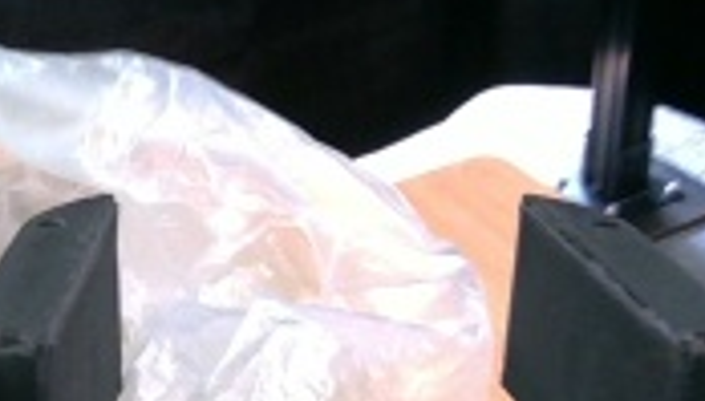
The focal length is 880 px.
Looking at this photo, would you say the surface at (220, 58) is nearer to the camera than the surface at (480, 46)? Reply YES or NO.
YES

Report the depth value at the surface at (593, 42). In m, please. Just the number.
1.55

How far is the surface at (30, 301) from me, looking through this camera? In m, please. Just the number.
0.08

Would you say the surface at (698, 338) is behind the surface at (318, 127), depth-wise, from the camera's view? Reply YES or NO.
NO

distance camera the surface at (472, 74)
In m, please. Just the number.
1.55

